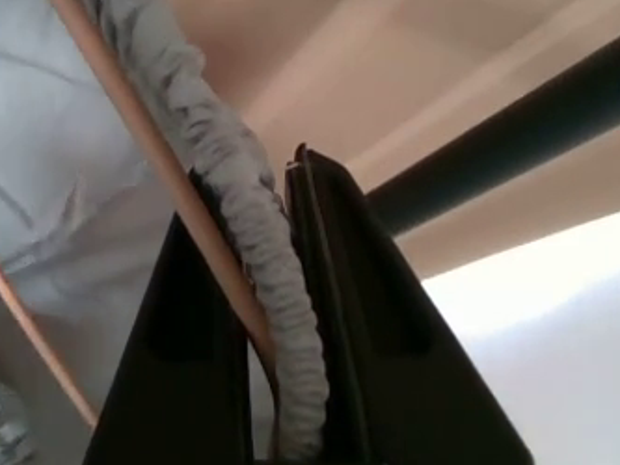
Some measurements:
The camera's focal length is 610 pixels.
Q: how far away is the spot at pixel (326, 103) from the camera in this shot
Reply in plain English.
A: Around 72.0 cm.
Q: The spot at pixel (598, 279) is how far from the camera? Reply in plain English.
A: The camera is 88.9 cm from the spot at pixel (598, 279).
Q: How far is it from the spot at pixel (531, 198) over to the spot at pixel (326, 103)? Reply in plain English.
A: Somewhere around 36.4 cm.
Q: Along the viewing direction, how far away is the spot at pixel (531, 198)? Reply in plain English.
A: About 91.1 cm from the camera.
Q: Tell me the distance from the viewpoint to the spot at pixel (598, 291). Reply in plain English.
A: Looks like 88.7 cm.
Q: At what distance from the camera does the spot at pixel (516, 374) appear? Reply in plain English.
A: Around 95.2 cm.
